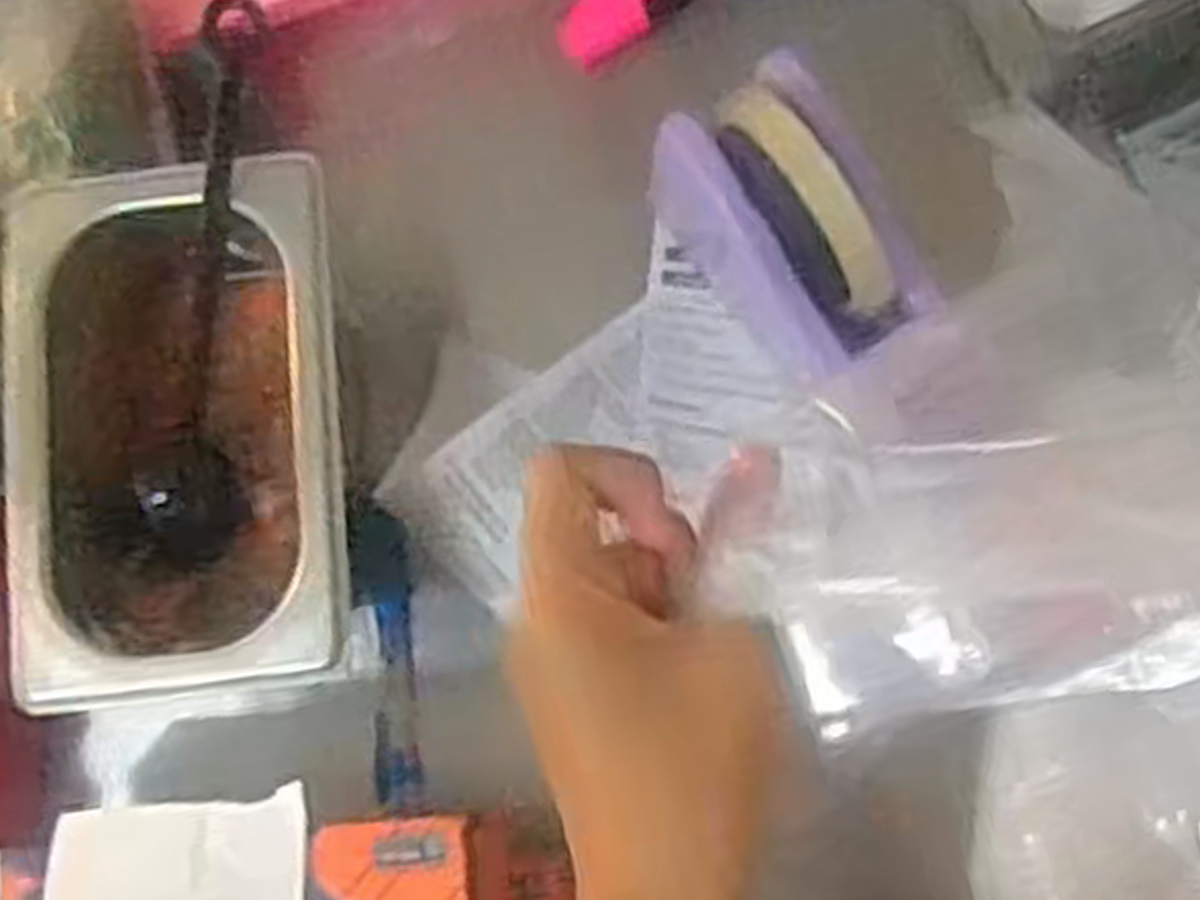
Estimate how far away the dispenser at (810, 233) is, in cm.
54.2
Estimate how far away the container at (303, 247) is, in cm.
52.7
